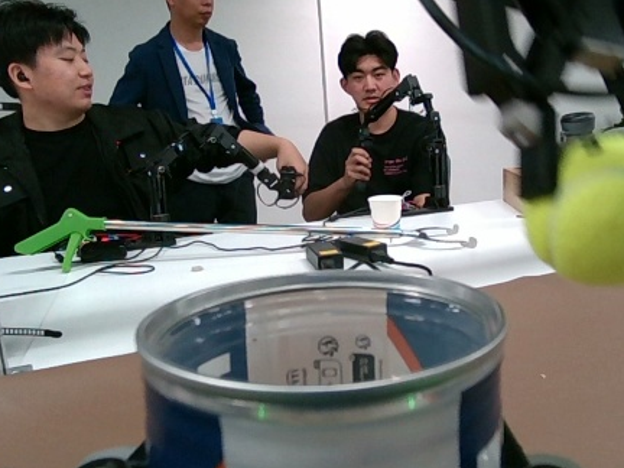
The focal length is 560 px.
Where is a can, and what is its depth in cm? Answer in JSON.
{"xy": [321, 421], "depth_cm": 8.6}
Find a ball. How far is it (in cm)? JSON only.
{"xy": [610, 207], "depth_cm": 25.0}
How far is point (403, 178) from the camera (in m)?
1.772
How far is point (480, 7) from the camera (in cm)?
27.0
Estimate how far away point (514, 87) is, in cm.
27.2
